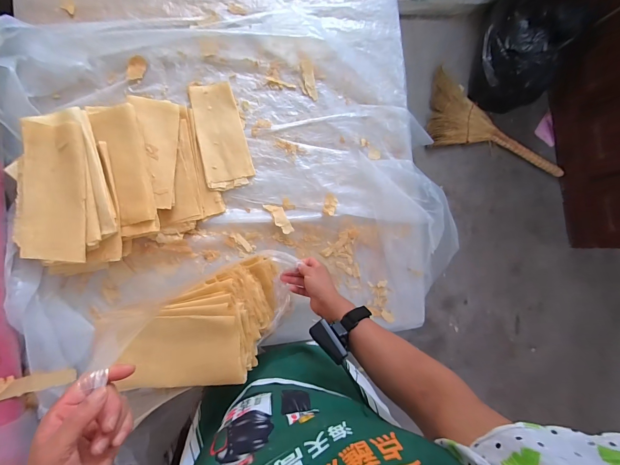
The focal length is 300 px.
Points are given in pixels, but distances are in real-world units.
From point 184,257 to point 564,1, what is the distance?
70.11 inches

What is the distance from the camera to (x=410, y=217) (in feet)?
2.656

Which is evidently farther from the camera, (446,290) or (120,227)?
(446,290)

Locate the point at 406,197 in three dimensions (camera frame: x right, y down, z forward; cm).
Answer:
(26.0, -9.6, 80.6)

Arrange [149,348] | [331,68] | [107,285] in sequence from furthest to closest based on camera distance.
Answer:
[331,68] > [107,285] > [149,348]

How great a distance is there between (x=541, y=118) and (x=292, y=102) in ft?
4.502

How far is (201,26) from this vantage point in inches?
30.71

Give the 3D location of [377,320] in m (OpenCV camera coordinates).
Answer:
(0.186, 0.242, 0.814)

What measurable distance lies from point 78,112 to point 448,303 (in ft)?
4.874

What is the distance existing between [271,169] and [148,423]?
0.813 metres

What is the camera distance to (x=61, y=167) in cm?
62.3

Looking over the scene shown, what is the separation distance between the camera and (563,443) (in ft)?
0.703

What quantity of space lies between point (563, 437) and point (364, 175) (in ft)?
2.155

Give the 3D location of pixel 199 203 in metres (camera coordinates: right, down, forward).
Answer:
(-0.276, -0.072, 0.744)

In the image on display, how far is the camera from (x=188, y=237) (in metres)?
0.744

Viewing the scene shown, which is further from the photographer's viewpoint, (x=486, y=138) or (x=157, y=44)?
(x=486, y=138)

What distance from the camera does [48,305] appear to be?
64.0 cm

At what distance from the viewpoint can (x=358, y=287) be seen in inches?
32.34

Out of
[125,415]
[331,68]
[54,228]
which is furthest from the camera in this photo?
[331,68]

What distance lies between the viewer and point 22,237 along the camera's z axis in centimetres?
60.6

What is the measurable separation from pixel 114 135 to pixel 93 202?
0.160m

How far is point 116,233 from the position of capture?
0.652m

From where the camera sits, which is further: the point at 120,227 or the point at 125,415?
the point at 120,227
